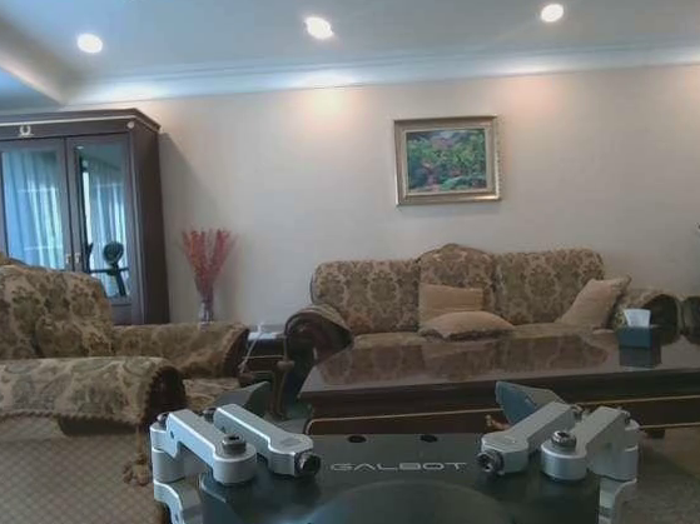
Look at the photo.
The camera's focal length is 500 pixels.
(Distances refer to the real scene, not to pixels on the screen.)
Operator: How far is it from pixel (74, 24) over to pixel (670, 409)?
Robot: 378.5 cm
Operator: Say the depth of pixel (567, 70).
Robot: 381.5 cm
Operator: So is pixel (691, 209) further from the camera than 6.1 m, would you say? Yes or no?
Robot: No
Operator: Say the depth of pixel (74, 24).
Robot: 315.8 cm
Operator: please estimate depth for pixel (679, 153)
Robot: 376.7 cm
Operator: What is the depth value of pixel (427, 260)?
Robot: 359.7 cm
